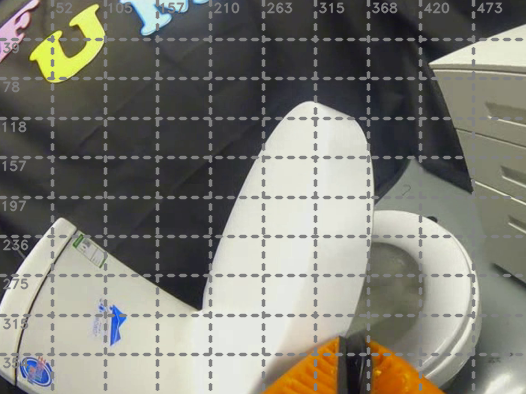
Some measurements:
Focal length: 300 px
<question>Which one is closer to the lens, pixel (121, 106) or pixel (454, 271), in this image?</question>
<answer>pixel (454, 271)</answer>
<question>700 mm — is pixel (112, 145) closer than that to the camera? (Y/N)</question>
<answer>N</answer>
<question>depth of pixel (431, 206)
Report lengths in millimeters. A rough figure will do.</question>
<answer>832</answer>
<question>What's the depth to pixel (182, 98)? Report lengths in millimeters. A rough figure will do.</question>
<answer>928</answer>
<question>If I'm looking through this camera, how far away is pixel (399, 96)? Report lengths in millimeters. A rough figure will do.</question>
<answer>1023</answer>
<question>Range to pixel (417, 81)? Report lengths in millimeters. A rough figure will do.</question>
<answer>919</answer>
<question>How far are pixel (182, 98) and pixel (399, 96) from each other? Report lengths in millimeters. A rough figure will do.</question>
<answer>798</answer>
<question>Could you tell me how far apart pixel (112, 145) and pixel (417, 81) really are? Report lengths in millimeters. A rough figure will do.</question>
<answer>1101</answer>
